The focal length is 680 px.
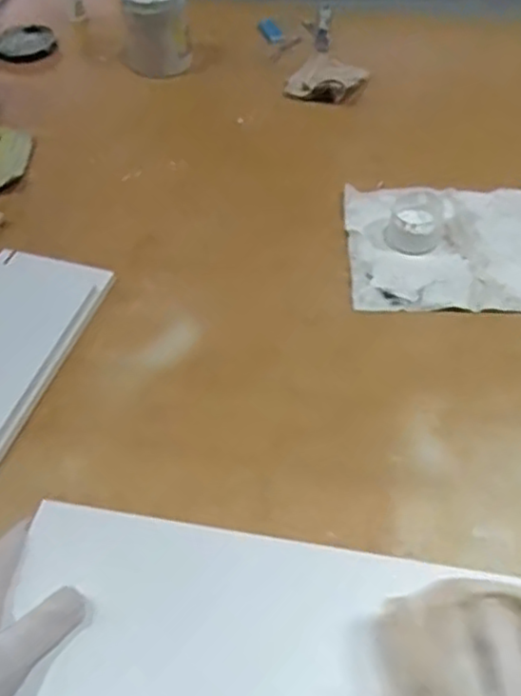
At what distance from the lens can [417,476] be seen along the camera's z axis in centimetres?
62.2

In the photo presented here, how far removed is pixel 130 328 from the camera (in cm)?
74.2

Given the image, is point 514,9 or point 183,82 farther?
point 514,9

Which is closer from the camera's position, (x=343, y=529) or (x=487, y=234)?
(x=343, y=529)

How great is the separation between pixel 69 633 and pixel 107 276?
43.4 centimetres

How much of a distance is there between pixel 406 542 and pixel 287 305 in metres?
0.29

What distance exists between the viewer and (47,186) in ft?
3.00

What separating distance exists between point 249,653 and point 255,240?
0.51 meters

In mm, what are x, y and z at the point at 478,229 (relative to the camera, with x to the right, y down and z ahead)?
(265, -143, 813)

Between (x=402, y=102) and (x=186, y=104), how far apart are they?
0.32 metres

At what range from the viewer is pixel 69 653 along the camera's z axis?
17.61 inches

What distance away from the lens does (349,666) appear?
0.43 meters

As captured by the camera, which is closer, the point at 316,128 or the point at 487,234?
the point at 487,234

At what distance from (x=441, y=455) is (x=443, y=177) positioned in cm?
43.8

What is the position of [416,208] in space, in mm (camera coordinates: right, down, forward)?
(187, -167, 800)

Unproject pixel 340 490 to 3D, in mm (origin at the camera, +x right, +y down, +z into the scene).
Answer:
(74, 131, 626)

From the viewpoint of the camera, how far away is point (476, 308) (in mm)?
746

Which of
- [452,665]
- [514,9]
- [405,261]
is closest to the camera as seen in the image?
[452,665]

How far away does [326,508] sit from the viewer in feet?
2.03

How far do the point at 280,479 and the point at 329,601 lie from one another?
18.6 centimetres

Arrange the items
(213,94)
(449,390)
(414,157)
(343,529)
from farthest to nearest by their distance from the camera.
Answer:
(213,94)
(414,157)
(449,390)
(343,529)

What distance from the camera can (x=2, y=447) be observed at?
655 mm

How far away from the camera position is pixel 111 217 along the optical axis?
865 millimetres
